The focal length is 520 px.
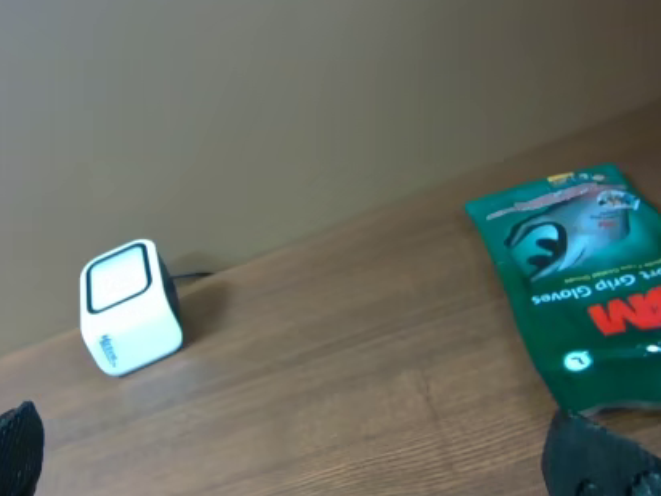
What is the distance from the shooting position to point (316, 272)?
55.9 cm

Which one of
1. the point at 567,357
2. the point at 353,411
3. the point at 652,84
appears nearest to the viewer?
the point at 567,357

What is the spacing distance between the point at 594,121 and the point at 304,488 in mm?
545

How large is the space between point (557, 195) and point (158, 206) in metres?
0.426

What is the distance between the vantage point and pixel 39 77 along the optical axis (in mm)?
526

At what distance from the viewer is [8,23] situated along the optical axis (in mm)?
500

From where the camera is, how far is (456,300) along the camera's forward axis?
0.433 m

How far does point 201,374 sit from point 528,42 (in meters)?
0.493

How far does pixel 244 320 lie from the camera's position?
52.3 centimetres

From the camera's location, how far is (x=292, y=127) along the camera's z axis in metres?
0.588

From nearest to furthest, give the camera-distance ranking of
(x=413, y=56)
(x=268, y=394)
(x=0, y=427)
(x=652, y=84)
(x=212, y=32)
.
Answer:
(x=0, y=427) < (x=268, y=394) < (x=212, y=32) < (x=413, y=56) < (x=652, y=84)

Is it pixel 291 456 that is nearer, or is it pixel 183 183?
pixel 291 456

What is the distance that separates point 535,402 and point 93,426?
36.4 cm

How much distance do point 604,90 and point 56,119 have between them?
621 mm

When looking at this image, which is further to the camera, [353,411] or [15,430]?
[353,411]

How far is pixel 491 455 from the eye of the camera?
0.299 metres

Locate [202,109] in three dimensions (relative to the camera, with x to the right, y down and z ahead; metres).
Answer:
(-0.141, -0.152, 0.565)

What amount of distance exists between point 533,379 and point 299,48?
401 millimetres

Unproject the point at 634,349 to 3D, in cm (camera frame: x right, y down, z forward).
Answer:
(17.6, 5.9, 31.5)

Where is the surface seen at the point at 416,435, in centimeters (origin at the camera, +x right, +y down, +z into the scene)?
(5.2, 11.6, 32.7)

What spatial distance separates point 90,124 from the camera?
553 mm

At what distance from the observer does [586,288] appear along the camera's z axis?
14.56 inches

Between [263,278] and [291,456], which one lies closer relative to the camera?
[291,456]
